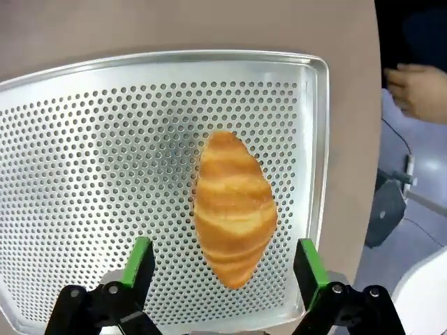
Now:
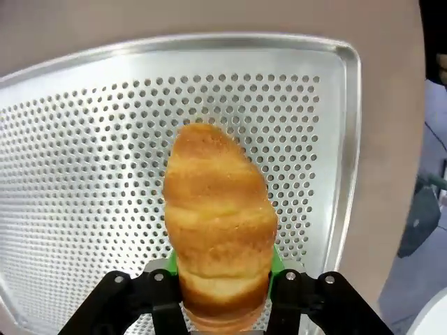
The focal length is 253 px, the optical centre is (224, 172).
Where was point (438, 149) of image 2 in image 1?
[401, 145]
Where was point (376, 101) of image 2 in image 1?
[341, 102]
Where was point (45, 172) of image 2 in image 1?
[54, 168]
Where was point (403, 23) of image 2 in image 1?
[365, 37]
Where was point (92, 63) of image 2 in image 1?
[106, 68]
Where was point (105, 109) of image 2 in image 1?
[116, 109]
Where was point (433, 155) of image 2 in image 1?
[395, 152]
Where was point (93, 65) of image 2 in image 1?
[107, 70]
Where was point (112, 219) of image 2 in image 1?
[120, 209]
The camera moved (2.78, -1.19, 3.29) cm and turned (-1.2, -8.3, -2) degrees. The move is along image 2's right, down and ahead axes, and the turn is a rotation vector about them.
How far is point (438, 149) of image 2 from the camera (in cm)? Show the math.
Match in image 1: (401, 145)
Lens distortion: too large to triangulate
Depth by eye ~ 112.3 cm
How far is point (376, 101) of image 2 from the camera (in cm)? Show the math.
Match in image 1: (341, 102)
Lens distortion: too large to triangulate
Depth by eye ~ 16.6 cm
